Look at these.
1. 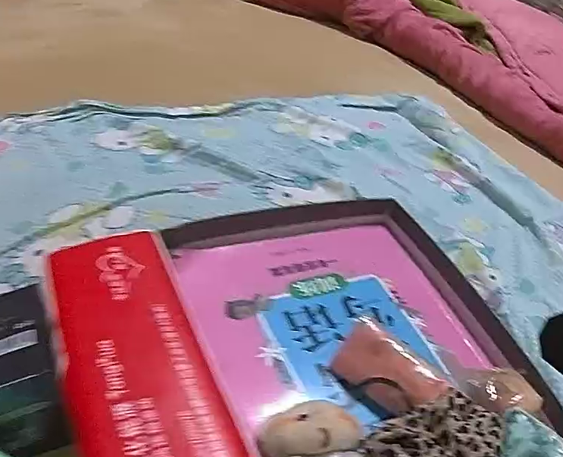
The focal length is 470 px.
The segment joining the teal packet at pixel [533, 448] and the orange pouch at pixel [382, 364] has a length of 110mm.
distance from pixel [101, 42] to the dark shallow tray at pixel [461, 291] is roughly 733mm
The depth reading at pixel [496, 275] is 403mm.
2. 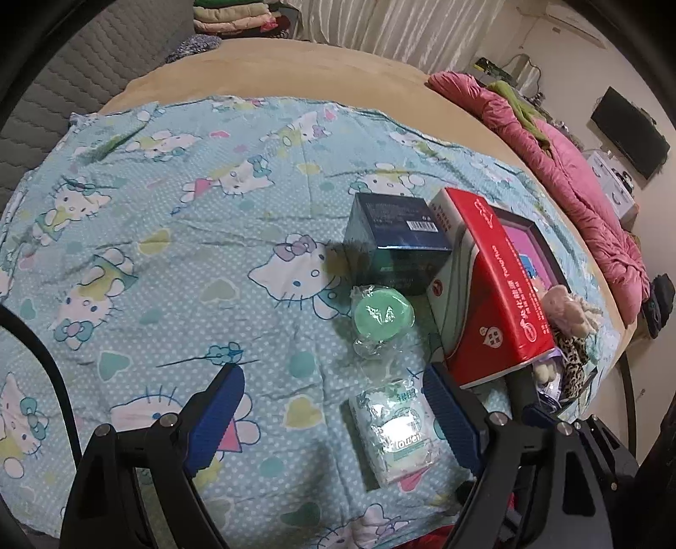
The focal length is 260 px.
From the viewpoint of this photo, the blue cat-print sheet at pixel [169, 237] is 213mm away.
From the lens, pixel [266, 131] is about 337mm away.
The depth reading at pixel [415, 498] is 158mm.
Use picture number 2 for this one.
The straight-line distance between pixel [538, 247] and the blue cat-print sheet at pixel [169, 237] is 559mm.
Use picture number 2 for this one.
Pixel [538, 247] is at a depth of 365mm.
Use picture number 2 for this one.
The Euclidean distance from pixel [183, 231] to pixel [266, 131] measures 230mm.
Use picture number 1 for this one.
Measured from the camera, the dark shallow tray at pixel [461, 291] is 368mm away.
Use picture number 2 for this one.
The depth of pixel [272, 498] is 135mm.
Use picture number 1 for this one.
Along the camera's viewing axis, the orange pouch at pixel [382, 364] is 281mm out.
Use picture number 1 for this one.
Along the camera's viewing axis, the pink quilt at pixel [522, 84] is 779mm out.
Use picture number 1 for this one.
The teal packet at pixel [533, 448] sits 219mm from the camera.
